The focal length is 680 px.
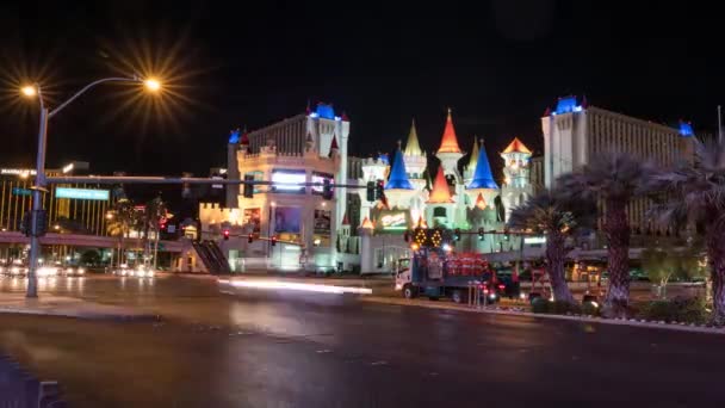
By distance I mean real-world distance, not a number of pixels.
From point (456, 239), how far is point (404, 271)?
8.91 metres

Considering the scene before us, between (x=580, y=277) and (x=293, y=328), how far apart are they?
52.1 m

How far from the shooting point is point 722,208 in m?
20.5

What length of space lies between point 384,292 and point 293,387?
31258 millimetres

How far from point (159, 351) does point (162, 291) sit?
23.9 meters

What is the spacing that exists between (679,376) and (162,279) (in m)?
49.1

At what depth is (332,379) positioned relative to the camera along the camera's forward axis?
9.98 metres

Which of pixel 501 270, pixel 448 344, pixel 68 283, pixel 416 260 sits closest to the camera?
pixel 448 344

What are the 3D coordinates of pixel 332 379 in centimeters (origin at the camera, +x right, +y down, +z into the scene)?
(-45, 258, 998)

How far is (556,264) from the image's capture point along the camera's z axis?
2770cm

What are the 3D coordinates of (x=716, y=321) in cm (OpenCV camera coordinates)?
(1063, 353, 2047)

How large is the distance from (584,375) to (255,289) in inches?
1316

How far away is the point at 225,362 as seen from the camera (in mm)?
11539

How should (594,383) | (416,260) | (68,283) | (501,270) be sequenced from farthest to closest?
(501,270), (68,283), (416,260), (594,383)

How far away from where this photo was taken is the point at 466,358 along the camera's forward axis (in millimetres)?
12531

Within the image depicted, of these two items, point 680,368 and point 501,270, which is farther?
point 501,270

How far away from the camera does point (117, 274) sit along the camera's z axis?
213 ft

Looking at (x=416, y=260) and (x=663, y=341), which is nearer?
(x=663, y=341)

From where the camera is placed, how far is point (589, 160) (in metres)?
24.8

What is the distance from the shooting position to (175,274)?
69.4 metres

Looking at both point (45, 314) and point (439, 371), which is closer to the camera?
point (439, 371)

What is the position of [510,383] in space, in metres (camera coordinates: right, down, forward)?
(2.17, 2.62, 9.95)

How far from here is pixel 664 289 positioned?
39.6 m
